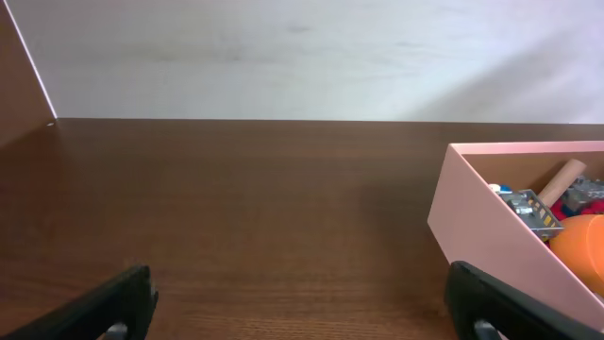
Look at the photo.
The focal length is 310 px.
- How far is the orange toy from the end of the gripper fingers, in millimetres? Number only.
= 237
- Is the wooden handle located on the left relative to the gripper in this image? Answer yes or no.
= No.
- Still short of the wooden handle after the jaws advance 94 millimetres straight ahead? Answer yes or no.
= Yes.
